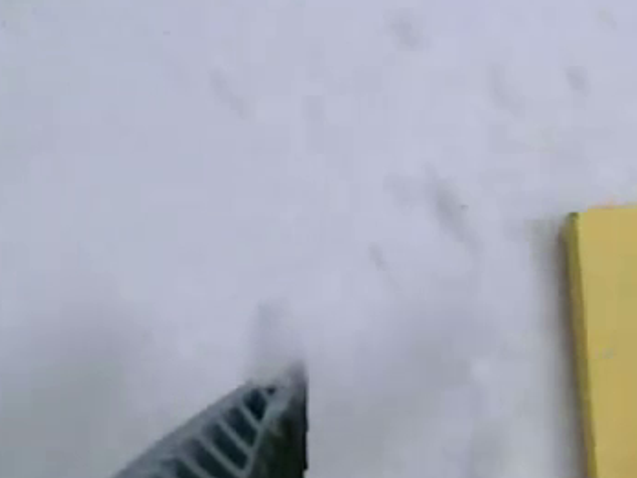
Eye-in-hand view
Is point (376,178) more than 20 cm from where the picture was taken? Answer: no
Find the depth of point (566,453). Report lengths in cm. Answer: 13.6 cm
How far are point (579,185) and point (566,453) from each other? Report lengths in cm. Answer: 4.4 cm
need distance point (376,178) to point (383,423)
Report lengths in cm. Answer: 4.0 cm
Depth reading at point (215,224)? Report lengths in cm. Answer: 13.8 cm
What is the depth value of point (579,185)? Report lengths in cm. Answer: 13.4 cm
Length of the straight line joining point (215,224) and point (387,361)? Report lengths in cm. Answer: 3.6 cm
